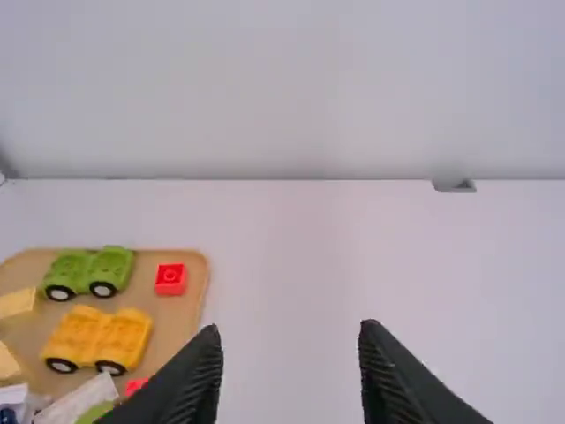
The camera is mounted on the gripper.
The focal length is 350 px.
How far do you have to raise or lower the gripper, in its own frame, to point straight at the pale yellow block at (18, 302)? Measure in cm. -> down by 17.9 cm
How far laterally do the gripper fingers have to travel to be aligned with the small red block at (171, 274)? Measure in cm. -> left by 13.9 cm
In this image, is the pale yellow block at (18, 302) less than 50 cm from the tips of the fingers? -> yes
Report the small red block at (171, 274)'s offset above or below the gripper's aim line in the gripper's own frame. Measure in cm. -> down by 16.7 cm
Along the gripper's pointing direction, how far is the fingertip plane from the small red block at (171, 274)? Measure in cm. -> approximately 26.1 cm
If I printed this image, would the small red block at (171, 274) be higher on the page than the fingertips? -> yes
